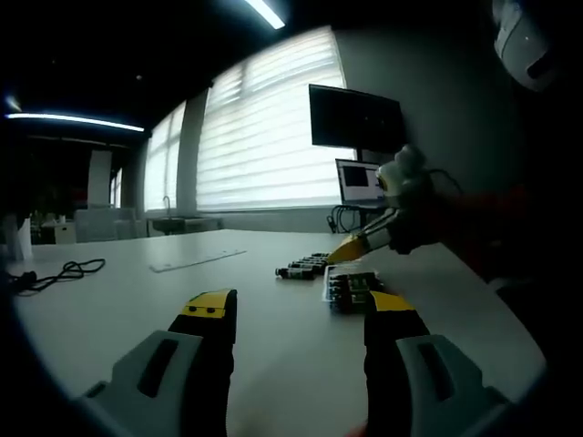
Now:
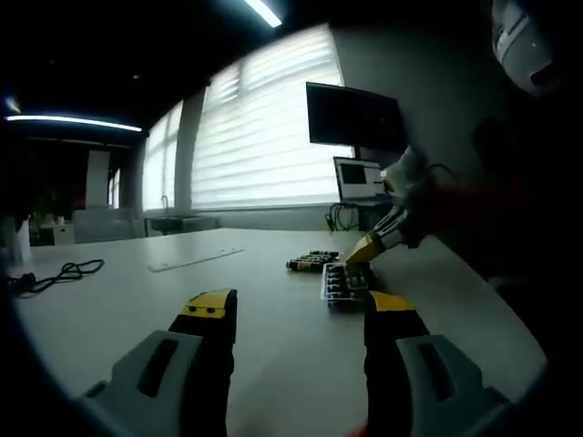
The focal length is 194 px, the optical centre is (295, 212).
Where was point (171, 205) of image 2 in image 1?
[173, 205]
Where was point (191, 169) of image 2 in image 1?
[195, 171]
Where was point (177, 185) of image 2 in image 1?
[179, 186]
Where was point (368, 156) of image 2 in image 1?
[370, 158]
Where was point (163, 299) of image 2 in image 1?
[164, 300]
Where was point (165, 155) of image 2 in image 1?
[167, 155]
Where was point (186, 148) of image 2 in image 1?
[189, 150]
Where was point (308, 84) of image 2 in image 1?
[311, 86]
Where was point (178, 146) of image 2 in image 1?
[180, 147]
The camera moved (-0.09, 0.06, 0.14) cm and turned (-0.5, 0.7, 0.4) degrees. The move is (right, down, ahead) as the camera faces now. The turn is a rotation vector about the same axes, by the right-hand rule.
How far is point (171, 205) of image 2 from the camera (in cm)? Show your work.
In image 1: (173, 205)
Lens distortion: too large to triangulate
Depth by eye ≈ 233.5 cm
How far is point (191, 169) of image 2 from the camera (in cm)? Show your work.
In image 1: (195, 171)
Lens distortion: too large to triangulate
Depth by eye ≈ 211.2 cm
